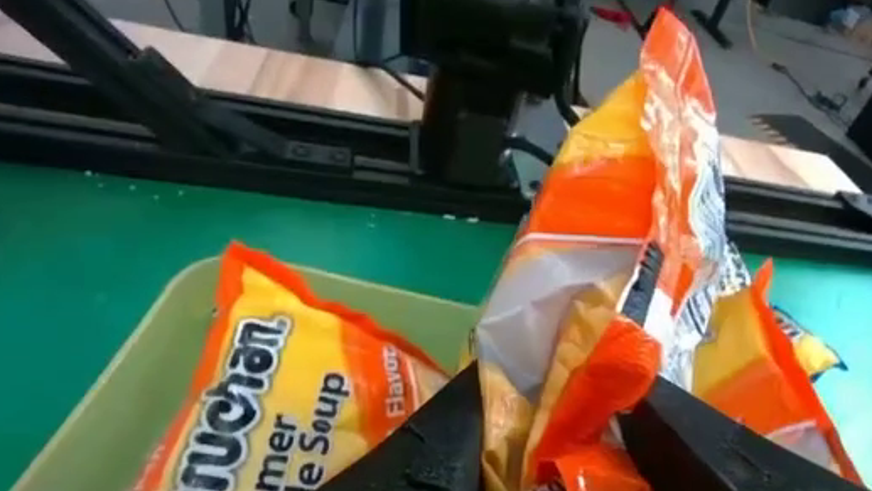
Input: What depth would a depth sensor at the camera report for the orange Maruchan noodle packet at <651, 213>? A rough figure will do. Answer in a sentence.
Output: Looking through the camera, the orange Maruchan noodle packet at <651, 213> is about 93 millimeters away.
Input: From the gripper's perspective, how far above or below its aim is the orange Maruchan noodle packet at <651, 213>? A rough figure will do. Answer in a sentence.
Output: The up/down offset of the orange Maruchan noodle packet at <651, 213> from the tool axis, in the end effector's frame, is 35 millimeters up.
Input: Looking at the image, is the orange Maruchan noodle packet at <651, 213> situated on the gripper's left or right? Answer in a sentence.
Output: From the hand's current position, the orange Maruchan noodle packet at <651, 213> is to the right.
